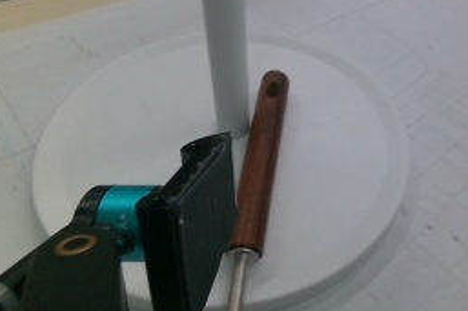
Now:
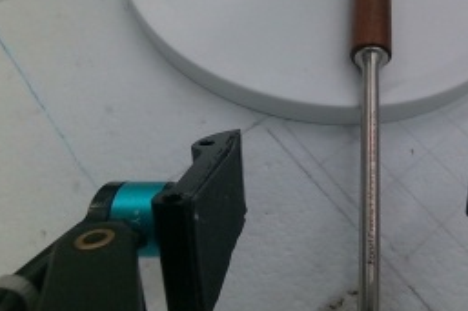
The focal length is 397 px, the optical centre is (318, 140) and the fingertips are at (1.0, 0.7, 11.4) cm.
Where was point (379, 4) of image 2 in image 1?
[256, 201]
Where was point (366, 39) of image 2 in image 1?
[238, 239]
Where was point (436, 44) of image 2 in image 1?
[316, 230]
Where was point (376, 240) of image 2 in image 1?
out of view
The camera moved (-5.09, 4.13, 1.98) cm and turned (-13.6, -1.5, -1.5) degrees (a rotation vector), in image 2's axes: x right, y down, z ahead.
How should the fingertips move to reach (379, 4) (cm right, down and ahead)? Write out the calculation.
Match in image 1: (256, 201)
Lens distortion: small
Corrected for the turn = (256, 201) rotated by (13.6, 1.5, 1.5) degrees = (267, 105)
Parallax in x = 267 − 379 = -112 px
Pixels from centre = 267 − 318 = -51 px
Depth = (focal length × move right − pixels from centre × move ahead) / parallax = (397 × (-5.09) − (-51) × 1.98) / (-112) = (-2020.73 − (-100.98)) / (-112) = -1919.75 / (-112) = 17.1 cm
Right of the camera = (x − centre x) × depth / focal length = (379 − 318) × 17.1 / 397 = 2.6 cm
Down from the camera = (y − centre y) × depth / focal length = (4 − 140) × 17.1 / 397 = -5.9 cm
Offset = (right, down, depth) − fingertips = (2.6, -5.9, 17.1) − (1.0, 0.7, 11.4) = (1.6, -6.6, 5.7) cm
If I closed now, would that point be between the fingertips? no
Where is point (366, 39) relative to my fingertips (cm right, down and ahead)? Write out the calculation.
Match in image 1: (238, 239)
Lens distortion: small
Corrected for the turn = (238, 239) rotated by (13.6, 1.5, 1.5) degrees = (250, 141)
Parallax in x = 250 − 366 = -116 px
Pixels from centre = 250 − 318 = -68 px
Depth = (focal length × move right − pixels from centre × move ahead) / parallax = (397 × (-5.09) − (-68) × 1.98) / (-116) = (-2020.73 − (-134.64)) / (-116) = -1886.09 / (-116) = 16.3 cm
Right of the camera = (x − centre x) × depth / focal length = (366 − 318) × 16.3 / 397 = 2.0 cm
Down from the camera = (y − centre y) × depth / focal length = (39 − 140) × 16.3 / 397 = -4.1 cm
Offset = (right, down, depth) − fingertips = (2.0, -4.1, 16.3) − (1.0, 0.7, 11.4) = (1.0, -4.8, 4.9) cm
If I closed now, would that point be between the fingertips? no
